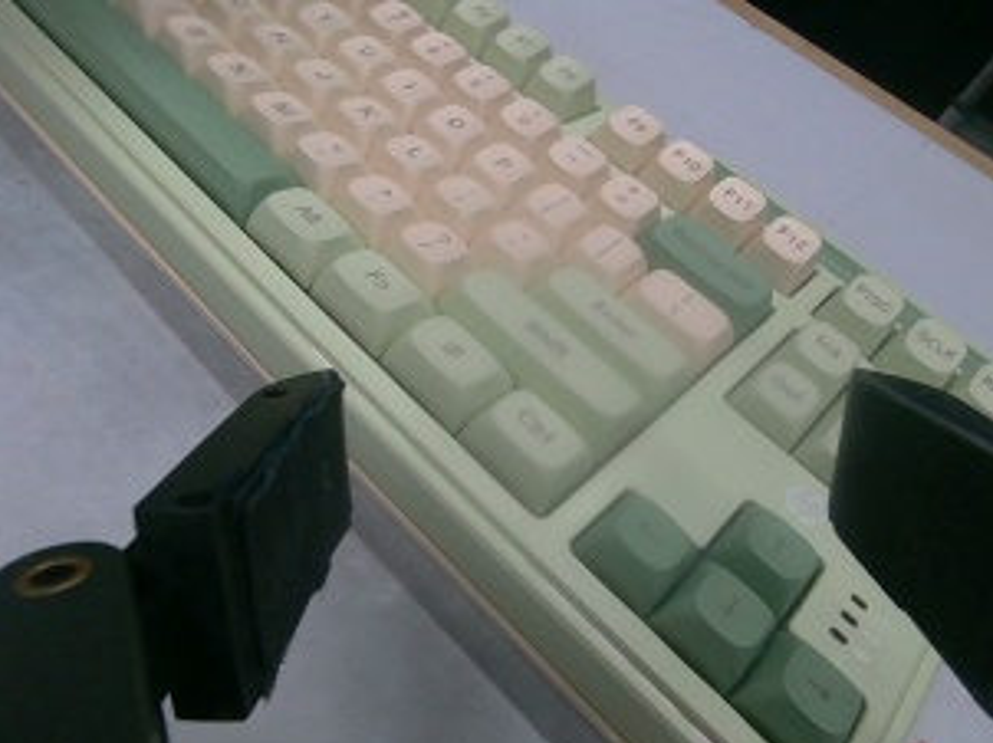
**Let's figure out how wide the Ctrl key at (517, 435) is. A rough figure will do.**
My estimate is 2 centimeters.

